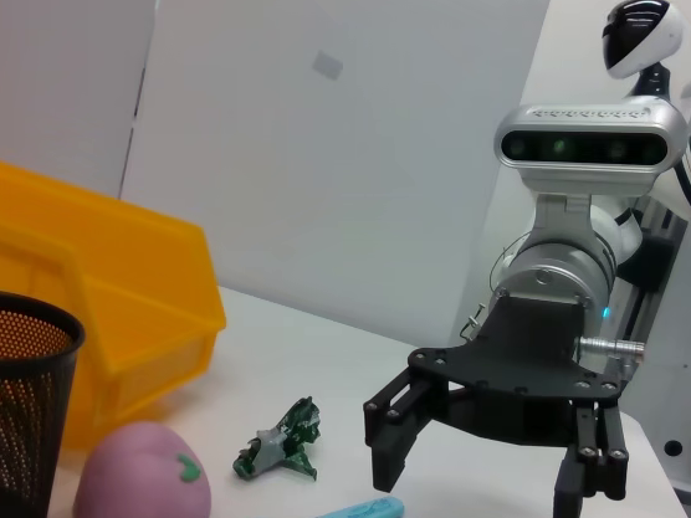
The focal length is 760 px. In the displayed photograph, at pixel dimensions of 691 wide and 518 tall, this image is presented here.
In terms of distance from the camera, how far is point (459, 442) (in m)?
0.596

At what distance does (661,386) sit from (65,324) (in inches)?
69.66

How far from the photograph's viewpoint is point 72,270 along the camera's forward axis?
1.312 ft

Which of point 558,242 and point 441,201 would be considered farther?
point 441,201

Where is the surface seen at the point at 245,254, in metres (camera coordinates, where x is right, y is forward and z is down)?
(-0.114, 0.858, -0.006)

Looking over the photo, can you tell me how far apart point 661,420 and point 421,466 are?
1521 mm

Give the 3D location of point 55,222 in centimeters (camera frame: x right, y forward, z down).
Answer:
(-21.2, 55.4, -2.6)

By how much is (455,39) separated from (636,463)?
1.462ft

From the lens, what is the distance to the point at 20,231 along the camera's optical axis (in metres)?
0.408

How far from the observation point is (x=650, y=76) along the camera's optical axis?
6.724ft

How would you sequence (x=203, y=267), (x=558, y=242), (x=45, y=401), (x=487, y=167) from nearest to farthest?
(x=45, y=401) → (x=558, y=242) → (x=203, y=267) → (x=487, y=167)

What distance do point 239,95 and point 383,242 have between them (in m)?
0.227

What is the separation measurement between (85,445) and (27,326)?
11.2cm

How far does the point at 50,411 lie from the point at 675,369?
179.0 centimetres

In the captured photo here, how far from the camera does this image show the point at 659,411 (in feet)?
6.106

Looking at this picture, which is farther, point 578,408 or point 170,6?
point 170,6

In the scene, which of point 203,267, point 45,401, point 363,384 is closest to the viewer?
point 45,401

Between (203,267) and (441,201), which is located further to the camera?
(441,201)

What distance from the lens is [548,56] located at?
96.33 inches

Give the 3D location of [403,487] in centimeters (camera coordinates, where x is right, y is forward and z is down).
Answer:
(3.8, 50.2, 15.0)

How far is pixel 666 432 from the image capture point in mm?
1863

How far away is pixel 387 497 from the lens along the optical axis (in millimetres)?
468

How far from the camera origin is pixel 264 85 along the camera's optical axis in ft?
2.700
